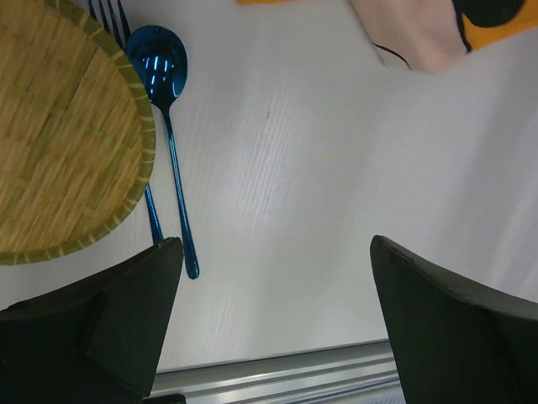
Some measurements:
Please estimate the fingertips' distance from the round woven yellow plate at pixel (77, 125). (Unit: mm)
161 mm.
Please estimate the fingertips' distance from the blue spoon at pixel (155, 50). (Unit: mm)
146 mm.
Please estimate the fingertips' distance from the fork at pixel (150, 204). (Unit: mm)
152 mm.
